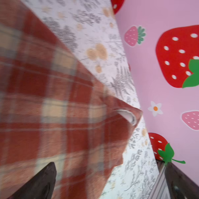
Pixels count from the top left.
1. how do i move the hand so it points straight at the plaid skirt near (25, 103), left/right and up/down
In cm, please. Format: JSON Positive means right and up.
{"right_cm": -13.5, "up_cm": 0.9}
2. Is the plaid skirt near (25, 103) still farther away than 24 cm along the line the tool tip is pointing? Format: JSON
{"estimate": false}
